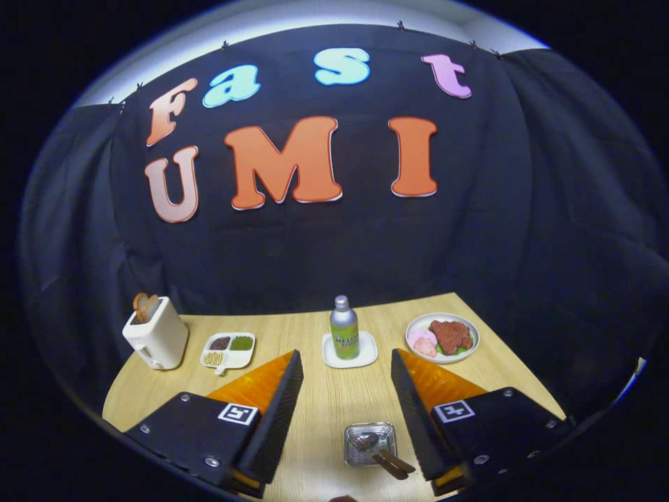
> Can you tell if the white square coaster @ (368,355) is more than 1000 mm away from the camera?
Nope.
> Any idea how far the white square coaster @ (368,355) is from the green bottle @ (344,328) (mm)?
133
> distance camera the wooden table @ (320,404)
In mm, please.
369
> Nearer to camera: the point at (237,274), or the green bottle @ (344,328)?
green bottle @ (344,328)
